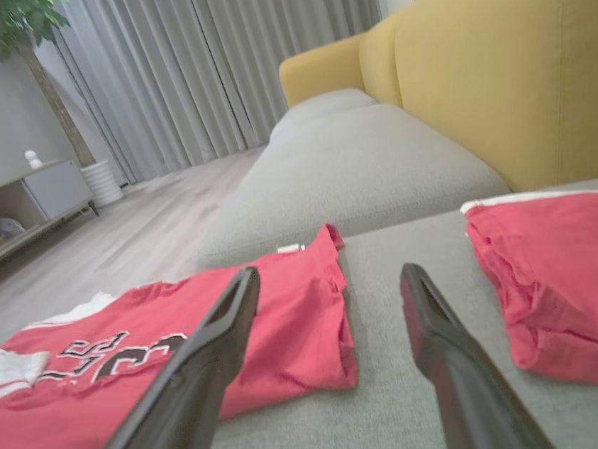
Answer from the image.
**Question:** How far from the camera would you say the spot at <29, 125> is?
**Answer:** 2.89 meters

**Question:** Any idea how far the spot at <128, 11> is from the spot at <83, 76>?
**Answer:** 0.76 meters

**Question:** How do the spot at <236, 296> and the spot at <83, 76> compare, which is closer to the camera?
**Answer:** the spot at <236, 296>

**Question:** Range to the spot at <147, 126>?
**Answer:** 3.69 meters

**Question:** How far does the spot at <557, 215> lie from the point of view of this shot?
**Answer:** 0.23 meters

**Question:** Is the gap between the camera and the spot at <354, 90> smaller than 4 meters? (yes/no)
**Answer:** yes

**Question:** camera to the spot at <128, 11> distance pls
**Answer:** 3.31 meters

